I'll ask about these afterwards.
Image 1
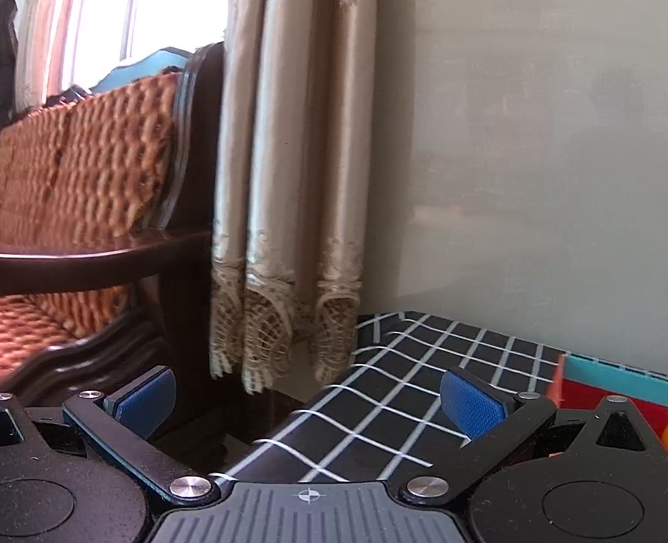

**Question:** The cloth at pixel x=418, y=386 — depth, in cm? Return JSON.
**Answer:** {"answer_cm": 35.8}

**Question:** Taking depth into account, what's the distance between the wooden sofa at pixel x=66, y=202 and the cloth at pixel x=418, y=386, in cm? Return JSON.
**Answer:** {"answer_cm": 81.7}

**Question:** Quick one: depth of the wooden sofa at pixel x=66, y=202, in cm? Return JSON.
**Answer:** {"answer_cm": 74.5}

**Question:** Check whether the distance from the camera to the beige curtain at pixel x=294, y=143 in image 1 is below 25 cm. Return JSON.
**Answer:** {"answer": false}

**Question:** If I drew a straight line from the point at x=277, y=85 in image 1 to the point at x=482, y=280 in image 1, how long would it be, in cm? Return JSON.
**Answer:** {"answer_cm": 37.7}

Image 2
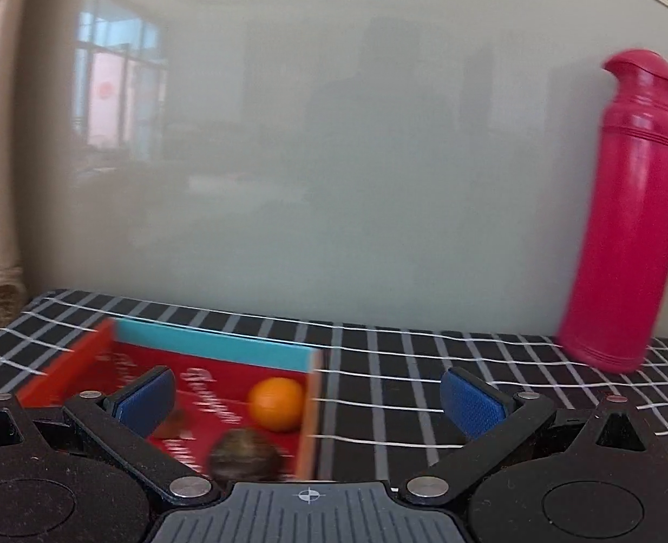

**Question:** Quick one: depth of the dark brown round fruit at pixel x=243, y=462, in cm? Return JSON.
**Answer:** {"answer_cm": 21.3}

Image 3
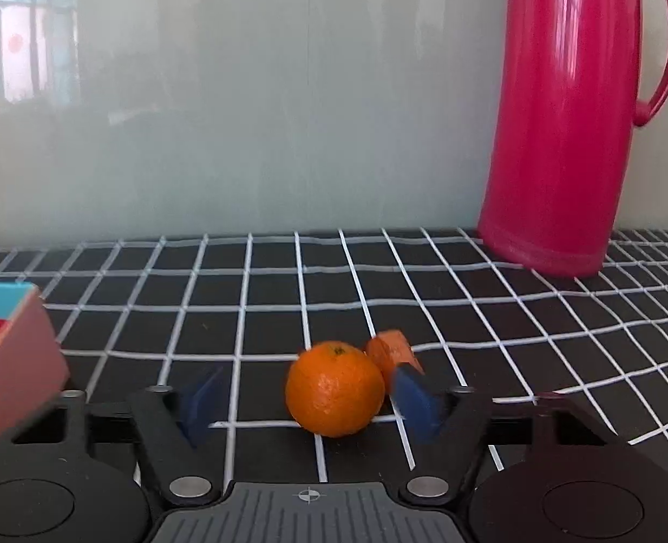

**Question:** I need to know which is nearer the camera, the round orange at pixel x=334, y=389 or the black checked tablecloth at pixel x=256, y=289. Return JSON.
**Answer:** {"answer": "round orange"}

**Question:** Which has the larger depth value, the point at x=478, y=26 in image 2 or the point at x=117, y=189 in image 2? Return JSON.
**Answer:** {"answer": "point at x=117, y=189 in image 2"}

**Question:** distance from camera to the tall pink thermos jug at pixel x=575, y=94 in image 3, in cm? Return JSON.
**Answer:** {"answer_cm": 25.4}

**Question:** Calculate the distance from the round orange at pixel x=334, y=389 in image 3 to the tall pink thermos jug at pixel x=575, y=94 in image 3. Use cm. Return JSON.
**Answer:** {"answer_cm": 28.4}

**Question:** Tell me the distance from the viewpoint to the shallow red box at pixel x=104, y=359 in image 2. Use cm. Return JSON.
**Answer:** {"answer_cm": 27.6}

